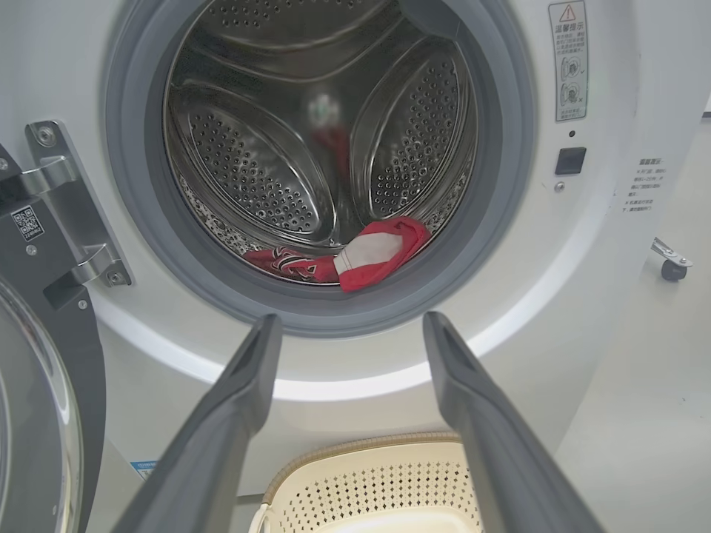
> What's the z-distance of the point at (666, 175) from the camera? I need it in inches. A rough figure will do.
11
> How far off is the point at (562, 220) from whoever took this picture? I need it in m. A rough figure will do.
0.31
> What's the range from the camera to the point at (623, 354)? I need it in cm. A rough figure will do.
80
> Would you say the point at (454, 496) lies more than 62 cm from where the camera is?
no
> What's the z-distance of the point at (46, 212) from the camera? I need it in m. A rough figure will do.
0.24
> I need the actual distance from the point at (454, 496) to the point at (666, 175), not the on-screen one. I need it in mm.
405
